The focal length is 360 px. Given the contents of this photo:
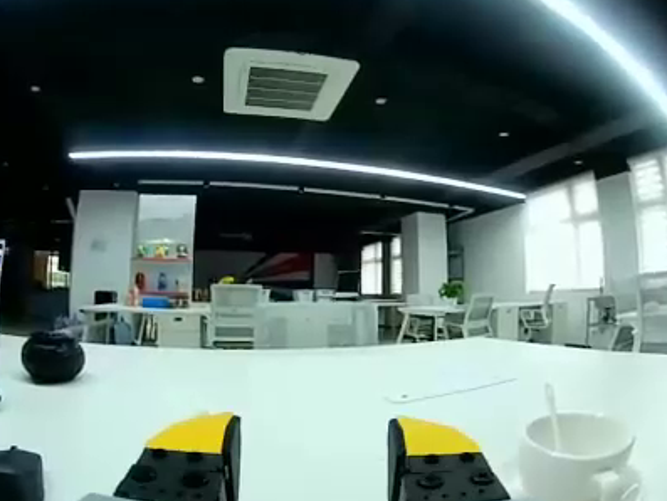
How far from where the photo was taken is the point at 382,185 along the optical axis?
200.52 inches

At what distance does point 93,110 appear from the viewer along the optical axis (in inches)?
101.66

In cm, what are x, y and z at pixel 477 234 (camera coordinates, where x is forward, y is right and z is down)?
(586.5, 254.4, -27.9)

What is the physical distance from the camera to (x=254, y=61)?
7.000ft

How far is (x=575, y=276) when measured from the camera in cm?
410.2

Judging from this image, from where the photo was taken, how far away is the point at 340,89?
2545mm

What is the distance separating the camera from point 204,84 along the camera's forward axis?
8.339 feet

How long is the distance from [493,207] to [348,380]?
19.050 feet

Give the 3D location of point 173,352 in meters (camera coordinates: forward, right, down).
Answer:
(0.926, -0.460, 0.298)

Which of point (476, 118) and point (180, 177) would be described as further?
point (180, 177)

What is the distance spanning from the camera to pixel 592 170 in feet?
12.890

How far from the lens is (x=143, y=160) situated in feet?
12.913

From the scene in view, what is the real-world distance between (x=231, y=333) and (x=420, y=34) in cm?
281.3

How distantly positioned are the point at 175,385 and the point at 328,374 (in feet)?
1.122

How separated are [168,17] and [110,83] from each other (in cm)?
95.8

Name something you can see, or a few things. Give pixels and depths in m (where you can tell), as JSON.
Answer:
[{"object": "spoon", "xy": [556, 432], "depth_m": 0.236}, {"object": "white cup", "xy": [575, 459]}, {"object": "white table", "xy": [311, 407], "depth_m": 0.534}]

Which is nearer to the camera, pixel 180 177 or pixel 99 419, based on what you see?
pixel 99 419
